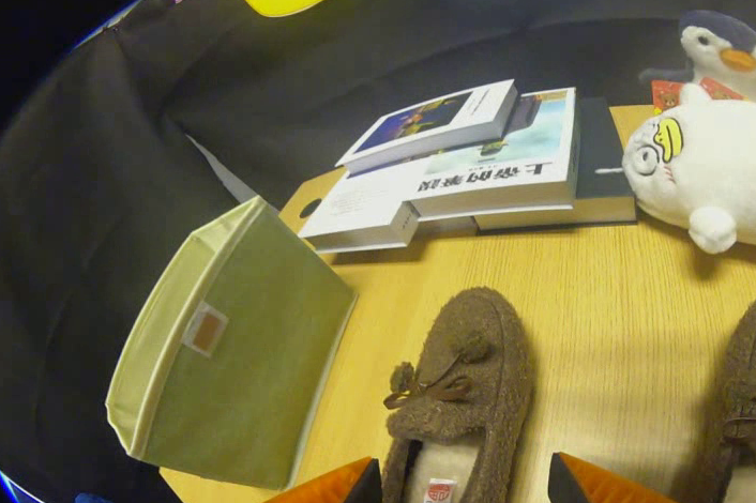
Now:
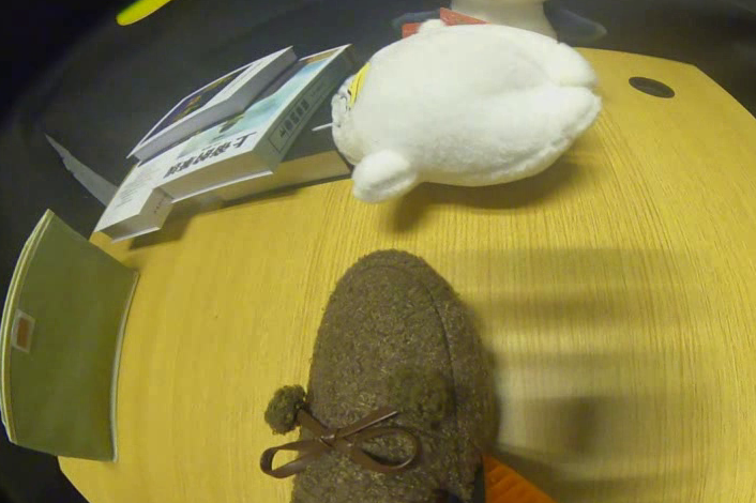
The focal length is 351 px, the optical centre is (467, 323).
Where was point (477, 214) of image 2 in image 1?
out of view
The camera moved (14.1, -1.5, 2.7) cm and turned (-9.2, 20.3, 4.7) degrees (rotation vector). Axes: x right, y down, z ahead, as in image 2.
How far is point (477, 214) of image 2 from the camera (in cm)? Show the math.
In image 1: out of view, so can't triangulate
Depth by eye ≈ 23.8 cm
